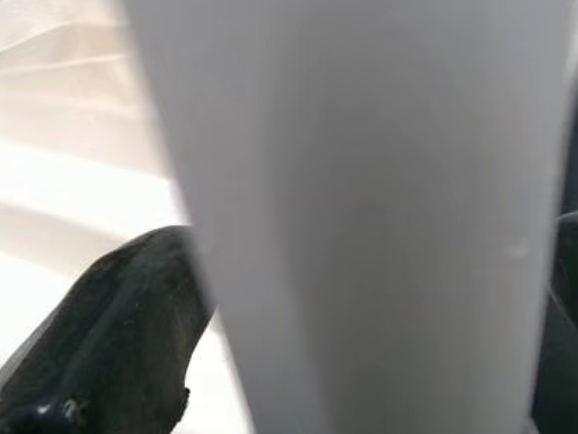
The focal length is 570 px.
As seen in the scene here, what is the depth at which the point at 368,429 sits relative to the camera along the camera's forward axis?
0.210 feet

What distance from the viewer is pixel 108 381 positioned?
64 mm

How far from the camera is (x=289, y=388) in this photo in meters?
0.069

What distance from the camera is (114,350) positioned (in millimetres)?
66

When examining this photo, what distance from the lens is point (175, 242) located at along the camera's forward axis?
0.079m

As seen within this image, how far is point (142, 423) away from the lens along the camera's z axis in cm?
6.8

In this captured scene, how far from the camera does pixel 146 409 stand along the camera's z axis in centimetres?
6.9

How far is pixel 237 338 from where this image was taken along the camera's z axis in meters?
0.074

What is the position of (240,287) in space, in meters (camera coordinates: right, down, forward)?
(-0.006, 0.008, 0.069)

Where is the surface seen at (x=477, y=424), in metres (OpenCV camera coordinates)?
(0.023, 0.025, 0.069)

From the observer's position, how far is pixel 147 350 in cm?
6.9

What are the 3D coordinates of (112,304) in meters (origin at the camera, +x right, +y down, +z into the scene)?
(-0.021, 0.010, 0.070)
